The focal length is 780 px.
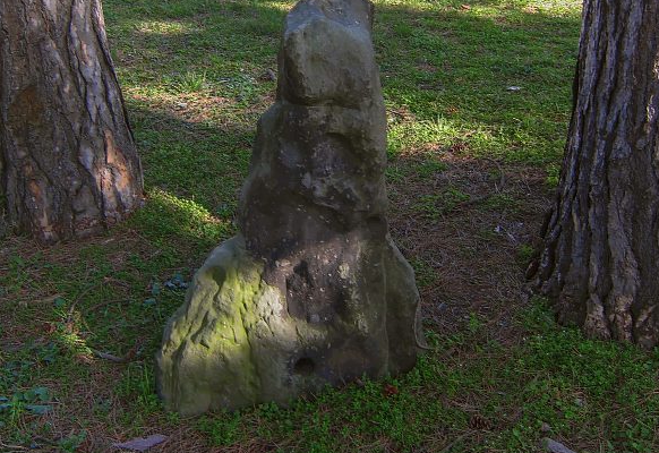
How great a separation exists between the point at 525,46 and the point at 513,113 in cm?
163

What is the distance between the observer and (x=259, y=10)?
842cm

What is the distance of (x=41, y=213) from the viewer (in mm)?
4458

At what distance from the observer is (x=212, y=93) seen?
20.9 ft

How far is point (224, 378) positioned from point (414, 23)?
560 cm

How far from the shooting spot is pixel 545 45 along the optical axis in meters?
7.23

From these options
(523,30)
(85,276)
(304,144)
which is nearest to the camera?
(304,144)

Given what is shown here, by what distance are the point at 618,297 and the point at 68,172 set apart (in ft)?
9.83

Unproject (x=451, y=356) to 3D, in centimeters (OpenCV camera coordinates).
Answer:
(55, 59, 353)

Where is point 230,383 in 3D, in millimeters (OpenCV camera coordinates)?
(-409, 649, 3243)

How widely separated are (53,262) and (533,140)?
3238 mm

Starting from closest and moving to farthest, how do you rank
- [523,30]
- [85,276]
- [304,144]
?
[304,144] → [85,276] → [523,30]

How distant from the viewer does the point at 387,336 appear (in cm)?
339

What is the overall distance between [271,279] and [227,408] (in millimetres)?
566

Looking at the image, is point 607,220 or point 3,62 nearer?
point 607,220

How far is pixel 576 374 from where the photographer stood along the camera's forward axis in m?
3.31

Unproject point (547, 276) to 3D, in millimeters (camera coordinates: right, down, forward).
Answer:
(1072, 248, 3819)

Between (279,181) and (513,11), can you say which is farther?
(513,11)

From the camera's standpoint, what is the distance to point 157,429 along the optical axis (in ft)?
10.4

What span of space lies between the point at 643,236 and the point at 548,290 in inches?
23.5

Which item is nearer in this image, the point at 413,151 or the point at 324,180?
the point at 324,180

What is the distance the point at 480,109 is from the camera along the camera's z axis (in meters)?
5.98

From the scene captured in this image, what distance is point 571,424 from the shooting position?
3.08 meters
